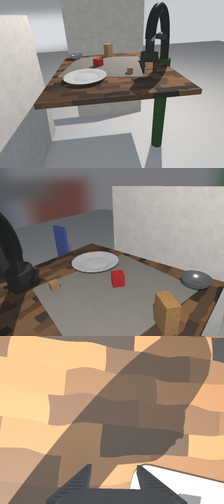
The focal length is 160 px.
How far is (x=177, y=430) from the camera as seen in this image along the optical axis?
0.210m

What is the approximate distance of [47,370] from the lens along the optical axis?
0.188 metres

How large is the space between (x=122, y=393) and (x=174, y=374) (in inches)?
3.04

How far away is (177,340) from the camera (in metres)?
0.218

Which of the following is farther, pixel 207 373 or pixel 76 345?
pixel 207 373

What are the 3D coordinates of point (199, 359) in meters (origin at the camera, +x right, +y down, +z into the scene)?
(0.122, -0.084, 0.221)

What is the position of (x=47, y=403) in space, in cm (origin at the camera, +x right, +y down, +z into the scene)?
(-7.6, -1.9, 18.6)

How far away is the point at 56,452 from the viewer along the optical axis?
0.604ft

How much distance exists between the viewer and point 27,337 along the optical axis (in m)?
0.187

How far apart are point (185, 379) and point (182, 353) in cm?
3.6

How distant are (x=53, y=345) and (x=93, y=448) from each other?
0.134 m

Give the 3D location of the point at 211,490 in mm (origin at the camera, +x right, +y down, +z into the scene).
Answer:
(132, 94, 210)

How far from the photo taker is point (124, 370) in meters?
0.203

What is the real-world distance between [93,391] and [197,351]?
0.158 m

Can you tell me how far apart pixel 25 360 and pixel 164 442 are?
19.7 centimetres

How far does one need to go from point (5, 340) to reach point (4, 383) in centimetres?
5.1

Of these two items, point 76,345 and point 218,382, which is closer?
point 76,345

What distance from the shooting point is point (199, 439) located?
0.214 meters

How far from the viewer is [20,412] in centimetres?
18.1

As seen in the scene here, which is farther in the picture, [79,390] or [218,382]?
[218,382]

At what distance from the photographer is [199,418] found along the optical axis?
0.216m
